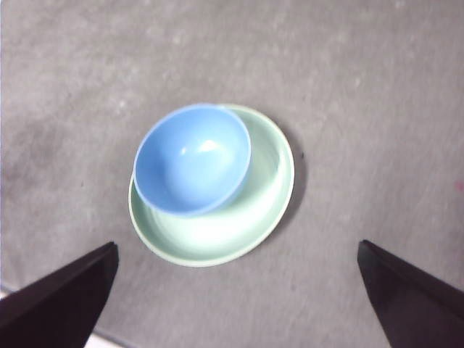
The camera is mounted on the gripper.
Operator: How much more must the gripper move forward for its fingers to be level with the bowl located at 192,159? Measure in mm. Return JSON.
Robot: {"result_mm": 290}
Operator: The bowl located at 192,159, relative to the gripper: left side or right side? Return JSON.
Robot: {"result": "left"}
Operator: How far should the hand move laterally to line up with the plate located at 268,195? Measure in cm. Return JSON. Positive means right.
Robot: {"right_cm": 3.5}
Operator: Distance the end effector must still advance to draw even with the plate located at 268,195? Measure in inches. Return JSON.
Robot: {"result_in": 9.3}
